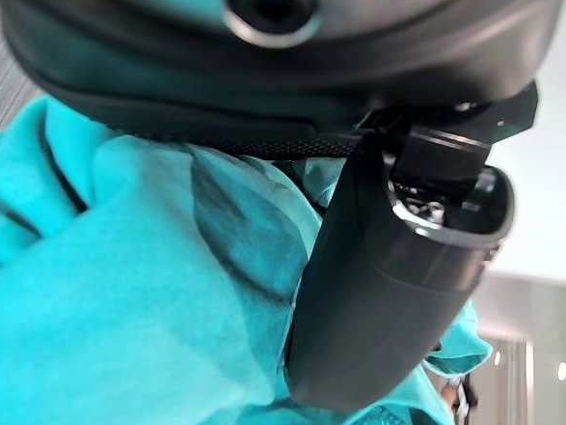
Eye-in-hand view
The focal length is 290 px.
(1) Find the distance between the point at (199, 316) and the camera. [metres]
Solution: I'd say 0.088 m.
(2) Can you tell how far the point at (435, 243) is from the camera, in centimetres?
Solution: Somewhere near 6.5 cm.
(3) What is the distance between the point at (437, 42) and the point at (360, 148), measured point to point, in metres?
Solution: ~0.031 m
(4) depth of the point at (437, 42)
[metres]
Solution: It's roughly 0.056 m from the lens.
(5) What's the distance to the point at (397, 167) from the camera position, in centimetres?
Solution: 7.5 cm.
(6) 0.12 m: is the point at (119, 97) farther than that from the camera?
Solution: no
